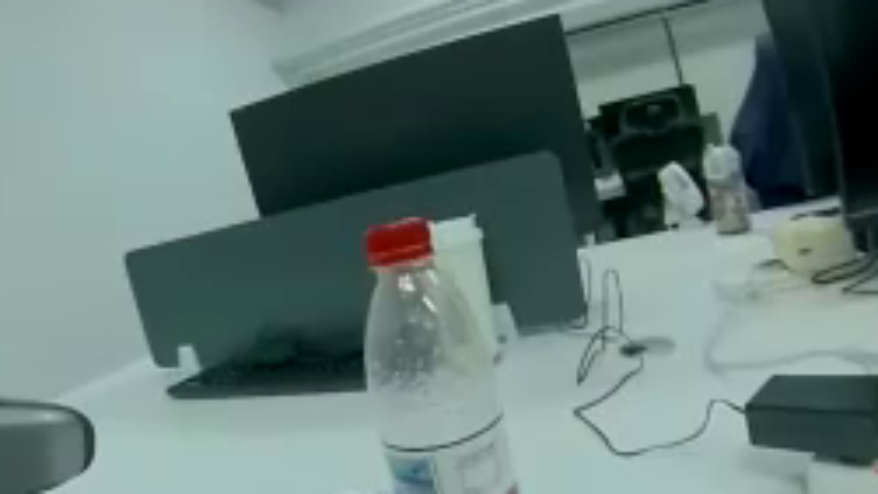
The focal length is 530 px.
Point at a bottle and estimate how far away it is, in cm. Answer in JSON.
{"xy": [439, 362], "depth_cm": 23.4}
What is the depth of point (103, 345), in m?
1.765
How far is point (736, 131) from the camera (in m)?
1.183
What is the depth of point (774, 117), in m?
1.115
